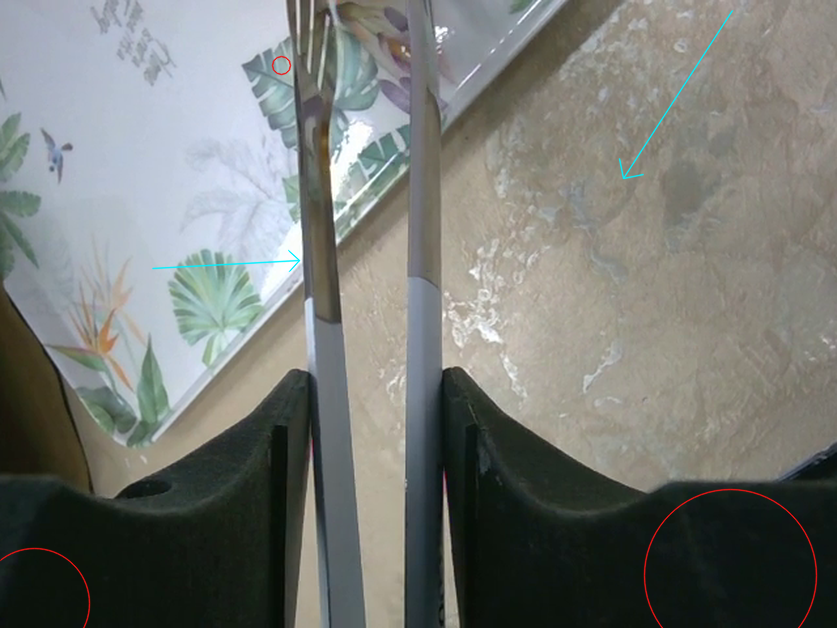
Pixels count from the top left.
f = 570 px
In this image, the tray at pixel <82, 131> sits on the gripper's left.
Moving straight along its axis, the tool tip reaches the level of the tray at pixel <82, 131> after 0.211 m.
